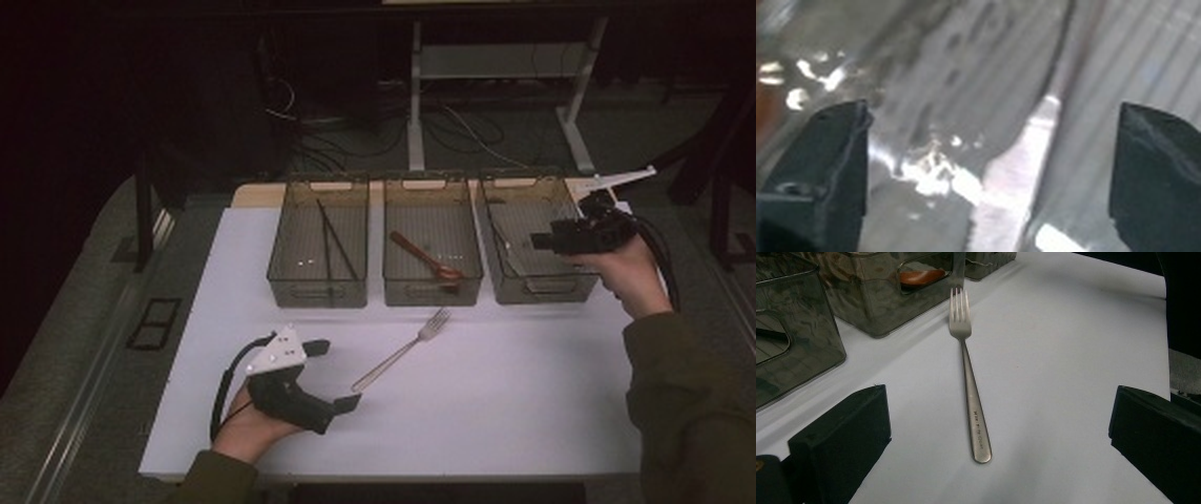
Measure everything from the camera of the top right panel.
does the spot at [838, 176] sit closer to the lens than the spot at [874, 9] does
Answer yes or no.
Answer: Yes.
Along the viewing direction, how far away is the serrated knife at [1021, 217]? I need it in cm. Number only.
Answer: 21.5
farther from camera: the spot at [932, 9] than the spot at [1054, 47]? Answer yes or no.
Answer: No.
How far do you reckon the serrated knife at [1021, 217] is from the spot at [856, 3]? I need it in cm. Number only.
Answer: 10.2
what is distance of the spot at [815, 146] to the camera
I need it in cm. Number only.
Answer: 8.3
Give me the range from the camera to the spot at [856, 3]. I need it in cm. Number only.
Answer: 19.9
